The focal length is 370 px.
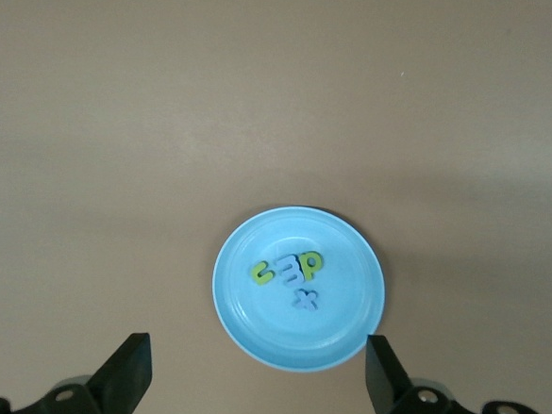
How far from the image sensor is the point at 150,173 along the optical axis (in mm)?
458

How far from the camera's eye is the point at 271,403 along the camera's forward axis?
472 millimetres

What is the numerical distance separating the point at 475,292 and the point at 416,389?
1.181 ft

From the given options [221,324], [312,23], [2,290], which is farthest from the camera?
[2,290]

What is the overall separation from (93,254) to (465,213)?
1.524 feet

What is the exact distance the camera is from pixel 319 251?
42.9 cm

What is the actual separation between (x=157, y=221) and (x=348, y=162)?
24.8 cm

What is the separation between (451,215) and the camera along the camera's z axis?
1.335 ft

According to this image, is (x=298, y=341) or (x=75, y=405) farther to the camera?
(x=298, y=341)

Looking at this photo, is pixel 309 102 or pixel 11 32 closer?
pixel 309 102

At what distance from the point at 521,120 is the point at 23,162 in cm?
60.2

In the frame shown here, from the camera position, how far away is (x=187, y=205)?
455 mm

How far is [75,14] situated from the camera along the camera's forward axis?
1.467 ft

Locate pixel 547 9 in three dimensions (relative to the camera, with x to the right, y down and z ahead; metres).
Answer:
(0.274, -0.199, 0.368)

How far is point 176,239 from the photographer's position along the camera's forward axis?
46.4 cm

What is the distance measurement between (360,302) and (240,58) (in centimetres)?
31.4

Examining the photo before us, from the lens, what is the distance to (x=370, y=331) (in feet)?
1.348

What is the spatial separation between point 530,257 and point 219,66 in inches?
16.28

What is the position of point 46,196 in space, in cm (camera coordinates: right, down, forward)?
(-30.3, -1.4, 48.5)

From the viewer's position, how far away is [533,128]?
1.255 ft

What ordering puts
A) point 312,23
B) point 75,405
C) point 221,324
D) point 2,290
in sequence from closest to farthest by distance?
point 75,405, point 312,23, point 221,324, point 2,290

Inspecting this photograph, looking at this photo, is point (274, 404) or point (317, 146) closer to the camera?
point (317, 146)

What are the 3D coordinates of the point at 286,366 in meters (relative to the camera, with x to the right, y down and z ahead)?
(0.013, 0.192, 0.435)
